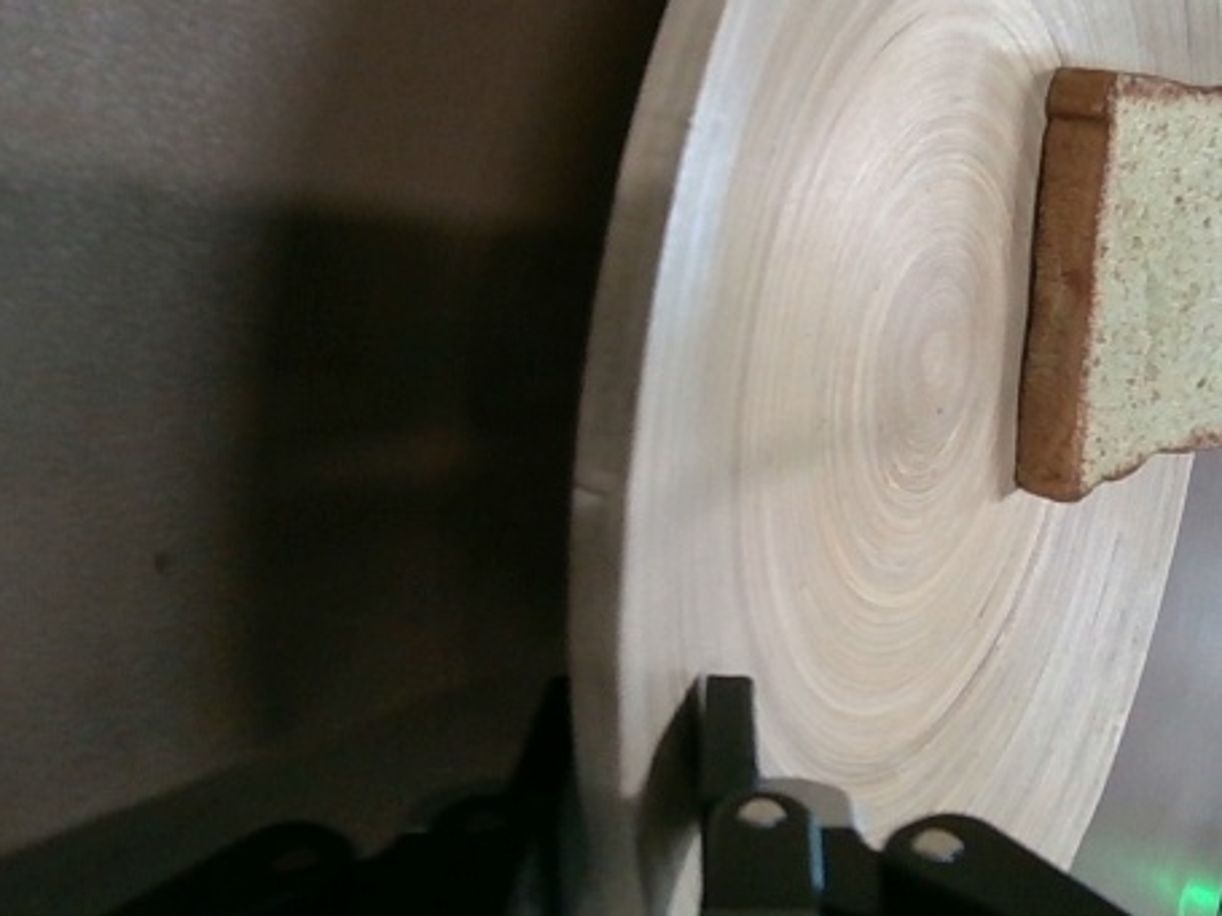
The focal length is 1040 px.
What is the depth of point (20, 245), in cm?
9.6
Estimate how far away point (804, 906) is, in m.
0.097
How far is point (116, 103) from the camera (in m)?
0.101
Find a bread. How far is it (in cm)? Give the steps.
Pixel: (1193, 200)
Edges: (1166, 449), (1204, 88)
Apparent size = √((1204 - 1166)² + (449 - 88)²) = 363 px
True size ≈ 10.4 cm
Depth = focal length · true size / apparent size = 1040 · 10.4 / 363 = 29.8 cm
